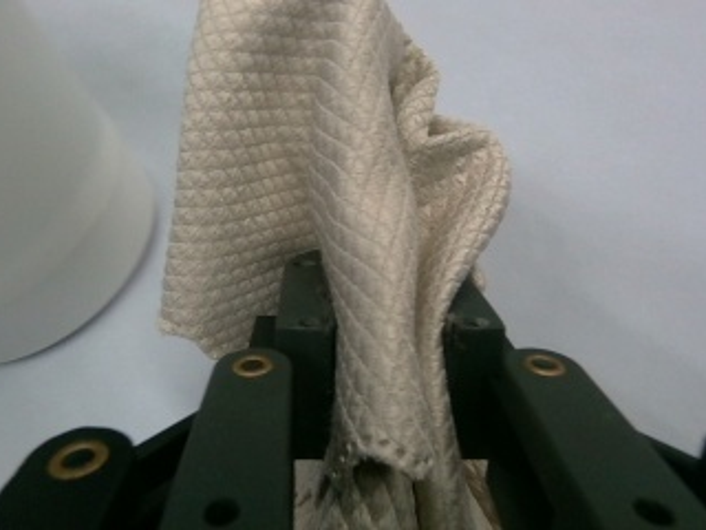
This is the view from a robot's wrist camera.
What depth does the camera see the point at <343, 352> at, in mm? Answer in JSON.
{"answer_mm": 77}
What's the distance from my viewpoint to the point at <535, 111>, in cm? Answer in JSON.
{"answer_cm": 16.8}
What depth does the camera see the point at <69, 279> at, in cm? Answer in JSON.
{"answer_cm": 13.4}
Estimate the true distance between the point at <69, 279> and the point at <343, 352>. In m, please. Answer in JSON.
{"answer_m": 0.099}
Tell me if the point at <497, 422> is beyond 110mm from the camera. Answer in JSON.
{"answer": false}
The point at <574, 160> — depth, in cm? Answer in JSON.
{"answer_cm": 15.5}
